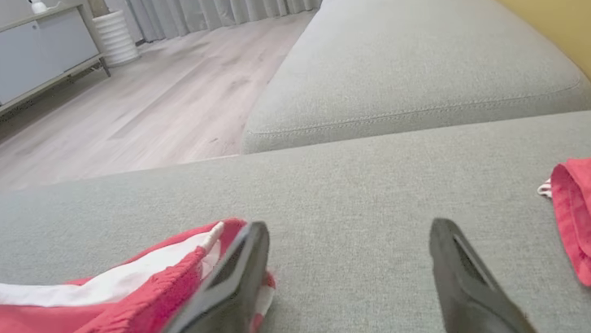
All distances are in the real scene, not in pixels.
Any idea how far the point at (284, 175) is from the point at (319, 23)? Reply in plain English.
Looks like 845 mm.

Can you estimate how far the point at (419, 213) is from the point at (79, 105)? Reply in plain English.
My estimate is 2609 mm.

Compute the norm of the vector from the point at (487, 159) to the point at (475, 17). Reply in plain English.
Around 590 mm.

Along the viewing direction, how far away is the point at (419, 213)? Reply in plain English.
The camera is 288 mm from the point at (419, 213).

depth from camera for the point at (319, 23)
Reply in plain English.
It's roughly 1139 mm from the lens.

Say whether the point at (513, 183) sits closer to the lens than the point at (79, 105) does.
yes

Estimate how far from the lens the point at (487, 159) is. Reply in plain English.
Approximately 335 mm.

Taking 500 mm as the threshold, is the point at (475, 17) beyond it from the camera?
yes

